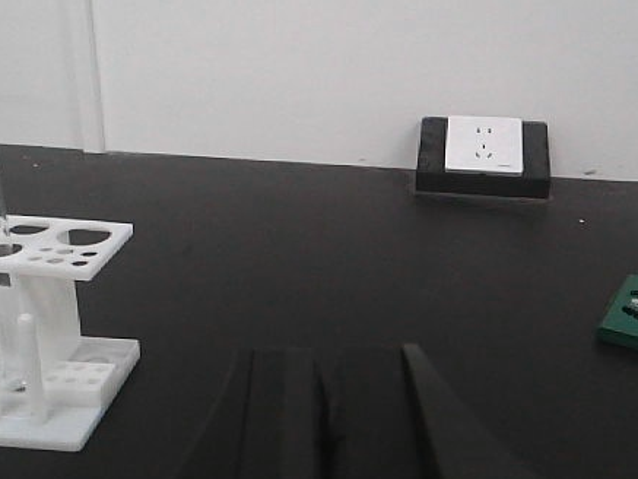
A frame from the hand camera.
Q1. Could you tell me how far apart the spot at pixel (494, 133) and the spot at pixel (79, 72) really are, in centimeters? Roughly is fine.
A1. 53 cm

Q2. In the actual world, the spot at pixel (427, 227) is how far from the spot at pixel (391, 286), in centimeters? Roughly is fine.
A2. 14 cm

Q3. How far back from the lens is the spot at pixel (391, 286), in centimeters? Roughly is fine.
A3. 60 cm

